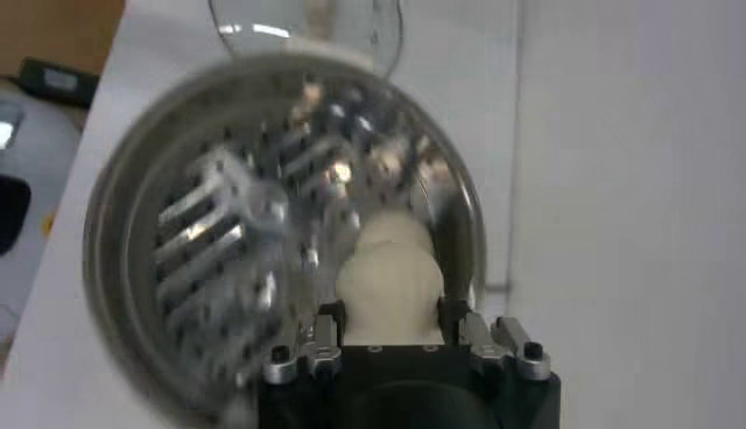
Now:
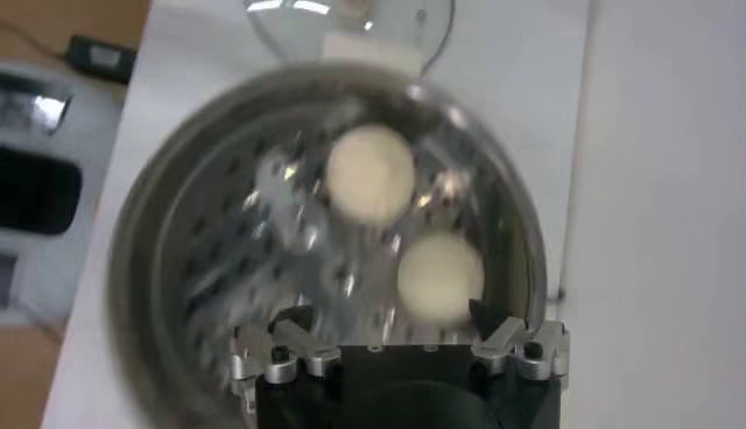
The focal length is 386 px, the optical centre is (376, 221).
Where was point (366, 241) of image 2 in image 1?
[326, 222]
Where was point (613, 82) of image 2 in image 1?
[543, 100]
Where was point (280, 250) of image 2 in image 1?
[247, 228]
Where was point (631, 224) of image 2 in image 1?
[566, 224]
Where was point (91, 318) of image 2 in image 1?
[46, 314]
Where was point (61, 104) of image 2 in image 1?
[10, 122]
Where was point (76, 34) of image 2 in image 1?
[29, 57]
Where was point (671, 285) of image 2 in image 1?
[605, 278]
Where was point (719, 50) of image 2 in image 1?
[624, 76]
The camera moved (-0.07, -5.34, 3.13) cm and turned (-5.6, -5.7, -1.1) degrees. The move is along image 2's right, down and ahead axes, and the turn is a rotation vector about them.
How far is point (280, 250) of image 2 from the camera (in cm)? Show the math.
In image 1: (247, 228)
Lens distortion: small
With the camera's turn undone = (247, 228) rotated by (5.6, 5.7, 1.1) degrees = (288, 188)
Parallax in y = 188 - 250 = -62 px
Pixels from centre = 188 - 221 = -33 px
Depth = (focal length · move down - pixels from centre · move ahead) / parallax = (386 · (-5.34) - (-33) · 3.13) / (-62) = (-2061.24 - (-103.29)) / (-62) = -1957.95 / (-62) = 31.6 cm
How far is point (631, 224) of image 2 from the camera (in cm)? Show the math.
In image 1: (566, 224)
Lens distortion: small
With the camera's turn undone = (566, 224) rotated by (5.6, 5.7, 1.1) degrees = (617, 190)
Parallax in y = 190 - 224 = -34 px
Pixels from centre = 190 - 221 = -31 px
Depth = (focal length · move down - pixels from centre · move ahead) / parallax = (386 · (-5.34) - (-31) · 3.13) / (-34) = (-2061.24 - (-97.03)) / (-34) = -1964.21 / (-34) = 57.8 cm
